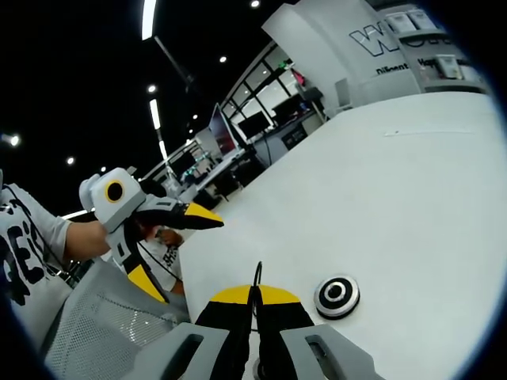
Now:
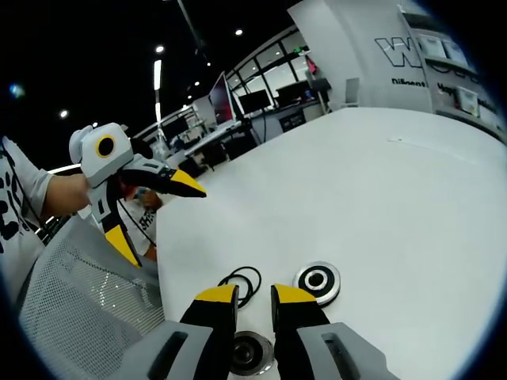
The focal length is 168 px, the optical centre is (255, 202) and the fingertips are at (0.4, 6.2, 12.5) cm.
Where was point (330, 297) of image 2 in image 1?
[348, 308]
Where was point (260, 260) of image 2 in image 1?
[282, 279]
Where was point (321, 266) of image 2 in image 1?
[339, 278]
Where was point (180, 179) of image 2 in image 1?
[194, 212]
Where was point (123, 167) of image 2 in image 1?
[137, 209]
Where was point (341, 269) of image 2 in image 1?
[359, 278]
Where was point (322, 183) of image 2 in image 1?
[330, 195]
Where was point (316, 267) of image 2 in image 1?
[334, 280]
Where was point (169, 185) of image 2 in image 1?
[185, 220]
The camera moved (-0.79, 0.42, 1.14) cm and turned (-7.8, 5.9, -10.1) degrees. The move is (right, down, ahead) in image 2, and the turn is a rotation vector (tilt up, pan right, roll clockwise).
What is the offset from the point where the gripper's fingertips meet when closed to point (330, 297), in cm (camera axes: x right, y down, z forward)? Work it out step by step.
In image 1: (348, 308)
Lens distortion: too large to triangulate
Depth by eye ~ 10.8 cm
Right of the camera ~ 6.0 cm
Down from the camera ~ 7.5 cm
From the fingertips = (right, down, depth) - fingertips = (6.0, 7.5, 10.8) - (0.4, 6.2, 12.5) = (5.6, 1.3, -1.7) cm
Between the fingers? no
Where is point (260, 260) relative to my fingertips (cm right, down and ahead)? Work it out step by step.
In image 1: (282, 279)
Lens distortion: small
Without the rotation = (282, 279) rotated by (7.8, -5.9, 10.1) degrees = (252, 254)
Disparity in x = 252 - 260 = -8 px, too small to triangulate
Depth by eye ~ 19.0 cm
Right of the camera ~ 0.6 cm
Down from the camera ~ 6.8 cm
From the fingertips = (right, down, depth) - fingertips = (0.6, 6.8, 19.0) - (0.4, 6.2, 12.5) = (0.2, 0.6, 6.5) cm
Between the fingers? no
